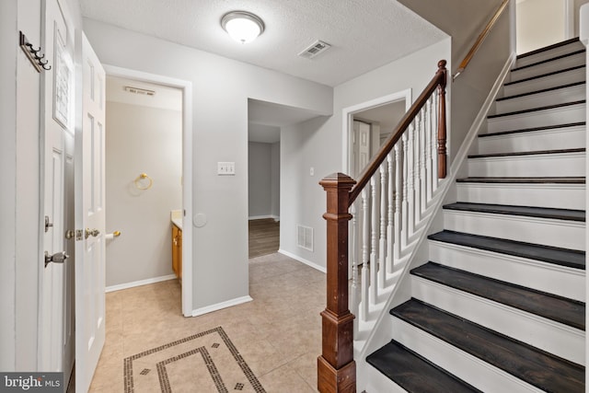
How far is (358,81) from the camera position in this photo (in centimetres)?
305

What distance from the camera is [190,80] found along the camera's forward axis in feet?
7.71

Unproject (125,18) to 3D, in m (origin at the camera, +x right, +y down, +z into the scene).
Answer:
(-1.24, -1.30, 1.94)

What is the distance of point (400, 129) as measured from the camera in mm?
1689

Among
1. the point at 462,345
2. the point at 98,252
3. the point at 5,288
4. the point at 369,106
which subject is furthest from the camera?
the point at 369,106

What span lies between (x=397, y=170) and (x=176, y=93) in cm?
239

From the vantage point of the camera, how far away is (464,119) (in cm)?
231

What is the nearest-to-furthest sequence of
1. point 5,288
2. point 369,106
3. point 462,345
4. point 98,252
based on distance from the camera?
point 5,288 < point 462,345 < point 98,252 < point 369,106

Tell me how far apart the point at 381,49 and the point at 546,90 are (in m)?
1.48

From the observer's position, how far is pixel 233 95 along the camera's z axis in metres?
2.57

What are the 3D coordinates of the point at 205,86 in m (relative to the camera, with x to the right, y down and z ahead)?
(-0.81, -1.00, 2.42)

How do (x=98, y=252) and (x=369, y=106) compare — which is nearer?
(x=98, y=252)

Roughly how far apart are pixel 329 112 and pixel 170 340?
9.56 ft

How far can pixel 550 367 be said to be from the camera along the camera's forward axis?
1.13 meters

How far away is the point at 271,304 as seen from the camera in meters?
2.60

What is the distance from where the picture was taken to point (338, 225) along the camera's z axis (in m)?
1.37

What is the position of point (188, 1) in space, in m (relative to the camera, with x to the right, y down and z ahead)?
(-0.70, -1.29, 1.75)

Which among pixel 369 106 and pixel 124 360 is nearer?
pixel 124 360

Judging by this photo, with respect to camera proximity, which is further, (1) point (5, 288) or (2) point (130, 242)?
(2) point (130, 242)

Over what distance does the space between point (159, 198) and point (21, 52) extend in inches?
104

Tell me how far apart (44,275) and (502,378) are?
6.50 ft

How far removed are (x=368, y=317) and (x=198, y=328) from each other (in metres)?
1.42

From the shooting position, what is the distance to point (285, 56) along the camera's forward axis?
8.29 ft
